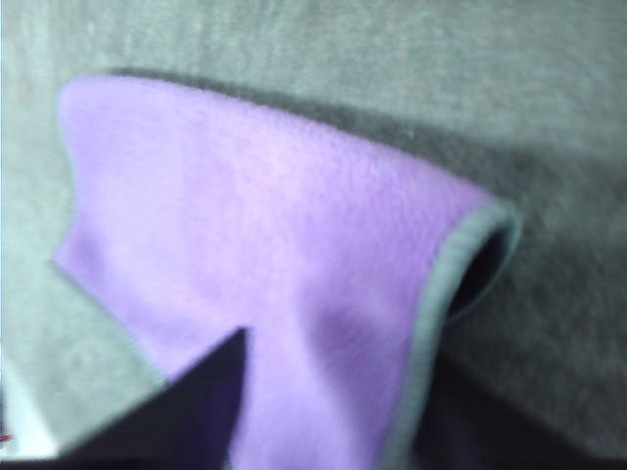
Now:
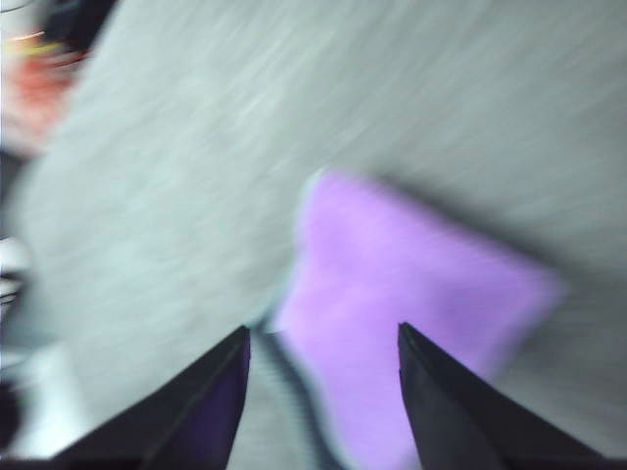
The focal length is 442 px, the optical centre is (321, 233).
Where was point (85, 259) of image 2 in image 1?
out of view
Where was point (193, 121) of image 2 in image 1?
[9, 85]
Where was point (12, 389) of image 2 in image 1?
out of view
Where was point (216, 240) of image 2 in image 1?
[46, 187]
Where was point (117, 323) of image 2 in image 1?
[17, 299]
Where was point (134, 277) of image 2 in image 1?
[15, 252]
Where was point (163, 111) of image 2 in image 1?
out of view
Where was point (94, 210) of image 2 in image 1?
out of view
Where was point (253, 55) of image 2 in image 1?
out of view
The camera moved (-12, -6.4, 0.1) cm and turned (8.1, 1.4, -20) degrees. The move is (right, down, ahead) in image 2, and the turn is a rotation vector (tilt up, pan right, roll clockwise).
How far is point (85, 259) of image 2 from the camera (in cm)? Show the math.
Same point in image 1: out of view, so can't triangulate
Estimated depth ≈ 47.2 cm
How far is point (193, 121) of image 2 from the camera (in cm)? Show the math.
Same point in image 1: (9, 85)
Lens distortion: small
With the camera's turn undone = (9, 85) rotated by (-8.1, -1.4, 20) degrees = (66, 54)
Disparity in x = 66 - 193 = -127 px
Pixels from centre = 66 - 321 = -255 px
Depth = (focal length · move right - pixels from centre · move ahead) / disparity = (442 · (-12) - (-255) · 0.1) / (-127) = (-5304 - (-25.5)) / (-127) = -5278.5 / (-127) = 41.6 cm
